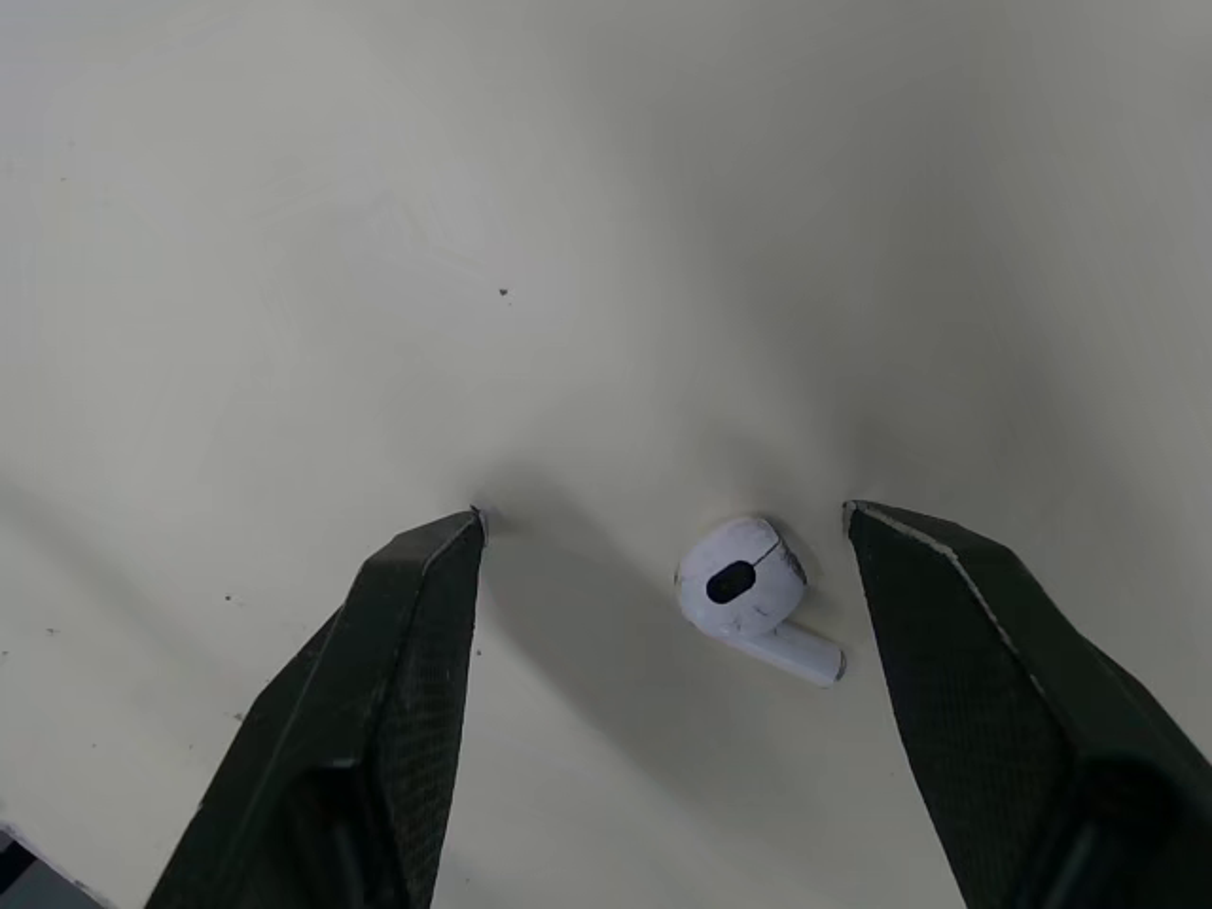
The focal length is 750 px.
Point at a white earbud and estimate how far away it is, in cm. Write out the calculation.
Position in the image: (743, 582)
Edges: (729, 642), (805, 581)
Span in the image = √((805 − 729)² + (642 − 581)²) = 97 px
Real span ≈ 1.4 cm
Depth = focal length × real span / span in the image = 750 × 1.4 / 97 = 10.8 cm
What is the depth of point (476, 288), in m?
0.09
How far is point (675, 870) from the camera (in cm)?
12.4
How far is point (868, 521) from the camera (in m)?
0.10
